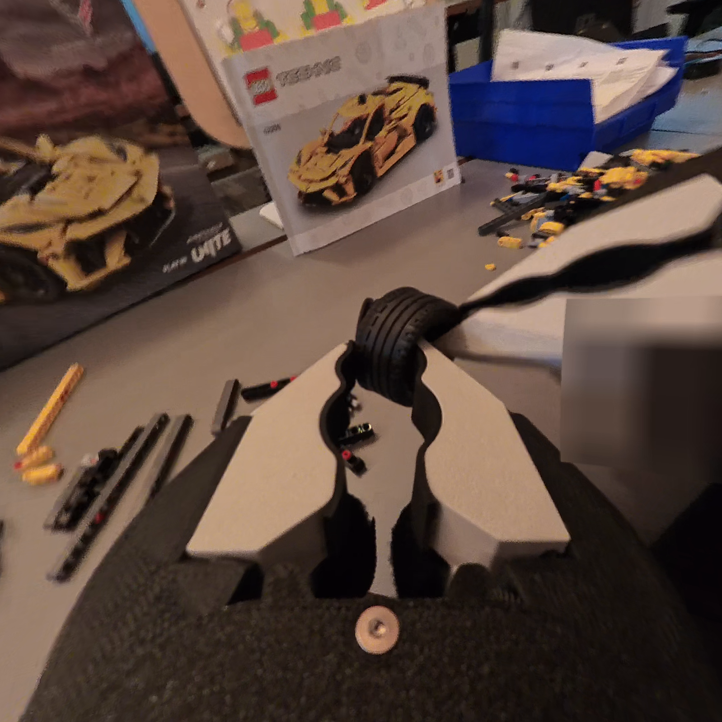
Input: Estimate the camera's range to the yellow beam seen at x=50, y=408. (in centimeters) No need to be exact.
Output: 33 centimeters
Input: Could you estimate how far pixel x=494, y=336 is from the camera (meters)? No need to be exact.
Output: 0.13 meters
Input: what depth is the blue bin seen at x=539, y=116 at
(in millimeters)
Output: 476 millimeters
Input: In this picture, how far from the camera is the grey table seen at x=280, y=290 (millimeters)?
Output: 416 millimeters
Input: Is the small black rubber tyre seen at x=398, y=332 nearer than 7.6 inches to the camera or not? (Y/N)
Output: Y
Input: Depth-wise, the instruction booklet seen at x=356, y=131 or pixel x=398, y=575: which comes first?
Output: Pixel x=398, y=575
